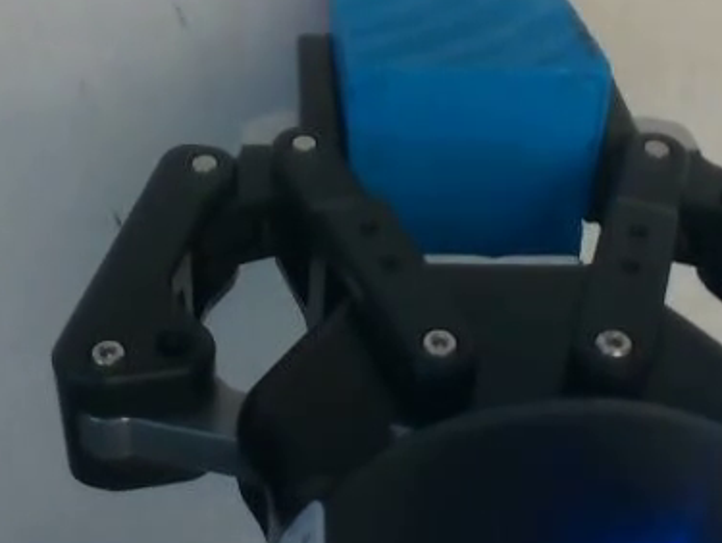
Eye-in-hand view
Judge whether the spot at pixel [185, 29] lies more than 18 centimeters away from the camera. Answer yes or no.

yes

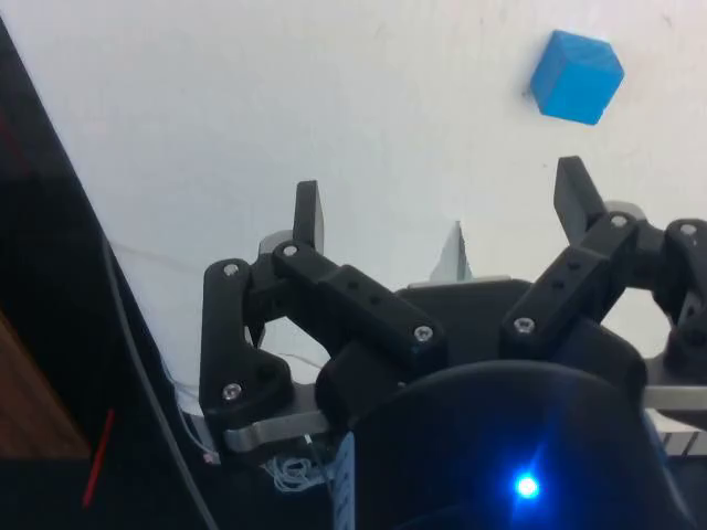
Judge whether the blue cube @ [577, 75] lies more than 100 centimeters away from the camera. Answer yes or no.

no

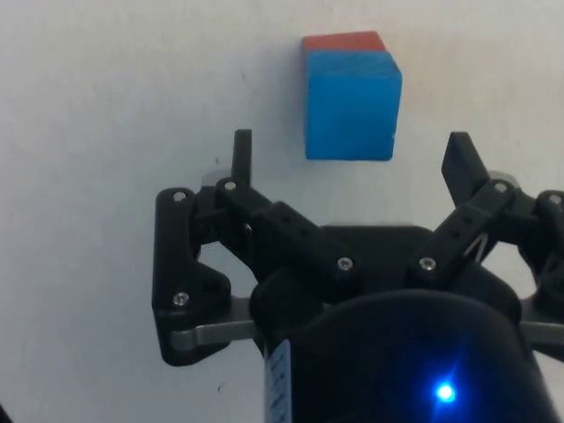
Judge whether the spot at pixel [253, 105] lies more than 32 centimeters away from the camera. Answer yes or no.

yes

